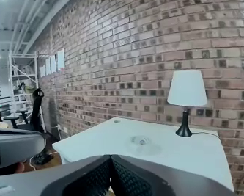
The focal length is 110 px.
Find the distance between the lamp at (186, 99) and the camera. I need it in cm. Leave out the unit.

49.1

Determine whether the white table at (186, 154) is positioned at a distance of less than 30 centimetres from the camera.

Nope.

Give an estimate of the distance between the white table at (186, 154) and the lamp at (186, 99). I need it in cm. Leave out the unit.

24.8

